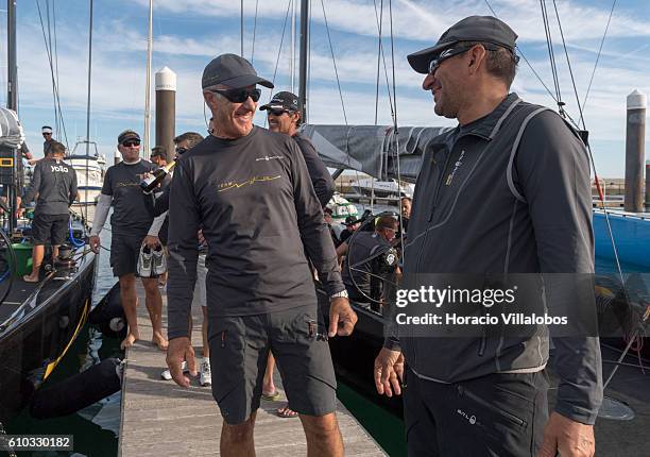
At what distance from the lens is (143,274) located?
4.79m

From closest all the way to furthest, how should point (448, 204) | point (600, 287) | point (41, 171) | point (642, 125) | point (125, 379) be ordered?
point (448, 204) → point (125, 379) → point (600, 287) → point (41, 171) → point (642, 125)

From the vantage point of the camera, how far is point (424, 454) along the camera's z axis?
1.72 metres

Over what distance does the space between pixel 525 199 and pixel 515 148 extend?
13 centimetres

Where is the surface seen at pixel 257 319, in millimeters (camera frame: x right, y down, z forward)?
(-273, 367, 2283)

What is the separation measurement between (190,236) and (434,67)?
1252 mm

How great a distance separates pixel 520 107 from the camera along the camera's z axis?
1543 mm

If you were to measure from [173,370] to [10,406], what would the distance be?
114 inches

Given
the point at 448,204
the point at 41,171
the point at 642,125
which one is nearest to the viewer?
the point at 448,204

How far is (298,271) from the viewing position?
2.40 metres

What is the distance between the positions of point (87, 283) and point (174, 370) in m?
5.58

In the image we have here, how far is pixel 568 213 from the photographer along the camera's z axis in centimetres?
135

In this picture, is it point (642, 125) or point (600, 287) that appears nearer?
point (600, 287)

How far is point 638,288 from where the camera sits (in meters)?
5.64

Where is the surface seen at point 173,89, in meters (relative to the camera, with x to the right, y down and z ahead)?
(-3.37, -3.09, 12.58)

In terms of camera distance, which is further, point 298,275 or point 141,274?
point 141,274

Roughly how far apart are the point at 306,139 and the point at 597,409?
2633 mm

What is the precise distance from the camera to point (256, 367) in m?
2.31

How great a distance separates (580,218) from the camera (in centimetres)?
136

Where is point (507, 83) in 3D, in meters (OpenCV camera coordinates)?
(0.53, -0.42, 1.64)

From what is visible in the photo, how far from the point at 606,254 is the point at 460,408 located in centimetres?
799

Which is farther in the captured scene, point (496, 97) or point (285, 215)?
point (285, 215)

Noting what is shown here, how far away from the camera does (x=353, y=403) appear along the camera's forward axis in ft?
20.5
